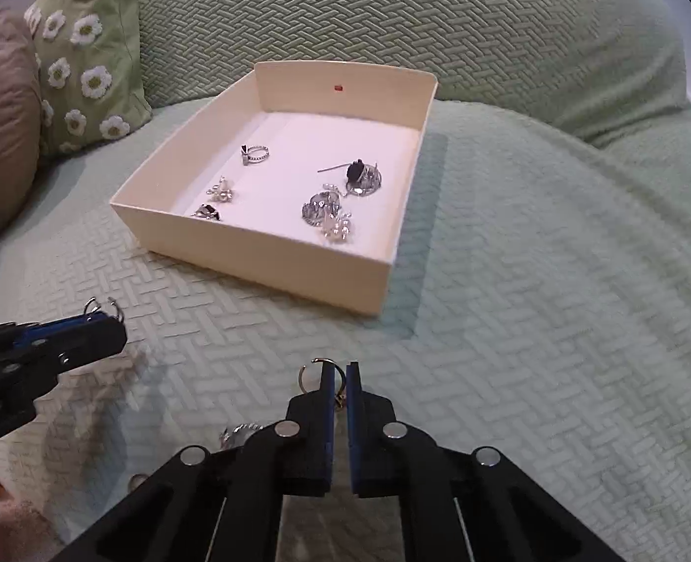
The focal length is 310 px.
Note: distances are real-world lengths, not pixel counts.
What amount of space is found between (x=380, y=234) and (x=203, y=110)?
171 mm

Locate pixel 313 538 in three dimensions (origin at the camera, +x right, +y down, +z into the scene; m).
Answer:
(-0.013, 0.113, 0.099)

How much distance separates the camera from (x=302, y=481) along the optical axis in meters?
0.063

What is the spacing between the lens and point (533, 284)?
161 mm

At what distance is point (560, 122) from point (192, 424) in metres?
0.459

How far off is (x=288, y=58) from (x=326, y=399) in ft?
1.198

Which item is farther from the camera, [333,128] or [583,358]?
[333,128]

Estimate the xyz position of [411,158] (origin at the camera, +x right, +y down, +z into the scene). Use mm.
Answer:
(53, -98, 226)

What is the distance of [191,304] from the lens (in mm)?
160

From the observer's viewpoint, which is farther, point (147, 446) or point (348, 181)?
point (348, 181)

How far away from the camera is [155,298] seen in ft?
0.533

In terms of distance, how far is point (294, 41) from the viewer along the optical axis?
27.0 cm

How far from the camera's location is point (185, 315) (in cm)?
15.6

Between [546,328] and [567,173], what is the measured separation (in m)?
0.163

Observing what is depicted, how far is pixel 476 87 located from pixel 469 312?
28.1 cm

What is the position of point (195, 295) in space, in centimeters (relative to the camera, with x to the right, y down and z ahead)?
(-8.8, 0.8, 16.3)

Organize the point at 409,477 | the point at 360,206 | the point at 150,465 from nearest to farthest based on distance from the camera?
the point at 409,477
the point at 150,465
the point at 360,206

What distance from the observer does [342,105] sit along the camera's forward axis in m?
0.249

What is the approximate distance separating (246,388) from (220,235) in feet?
0.245

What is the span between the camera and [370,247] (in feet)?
0.585

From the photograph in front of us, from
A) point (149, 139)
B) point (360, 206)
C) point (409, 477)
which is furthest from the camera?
point (149, 139)

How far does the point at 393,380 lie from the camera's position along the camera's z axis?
138mm

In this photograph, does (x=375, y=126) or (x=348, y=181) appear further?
(x=375, y=126)
